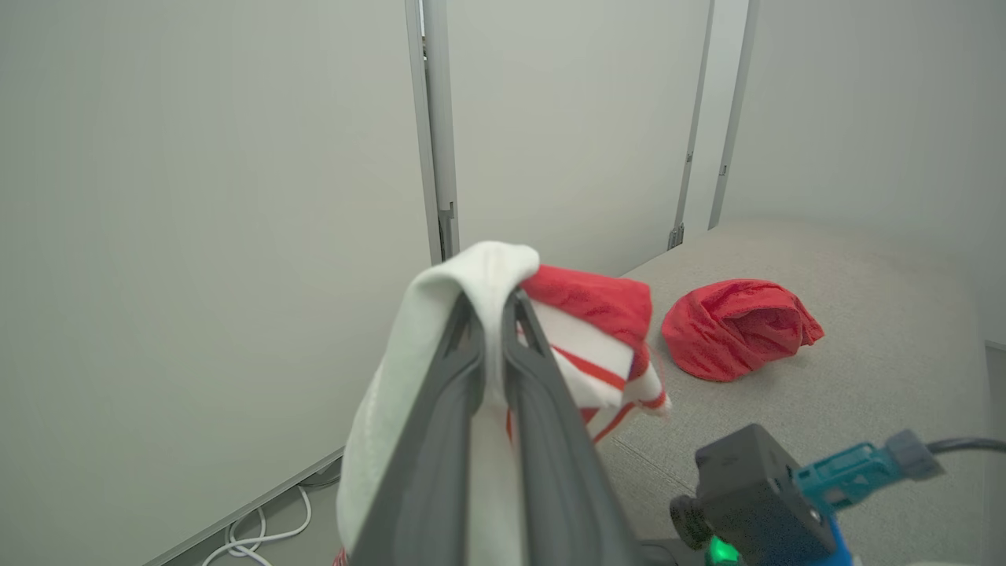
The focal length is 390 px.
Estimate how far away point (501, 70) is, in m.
0.745
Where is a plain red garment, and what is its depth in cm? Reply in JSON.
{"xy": [739, 327], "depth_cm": 45.3}
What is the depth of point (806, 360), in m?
0.483
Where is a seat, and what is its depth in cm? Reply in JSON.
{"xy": [865, 377], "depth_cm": 45.2}
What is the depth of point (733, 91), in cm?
128.3
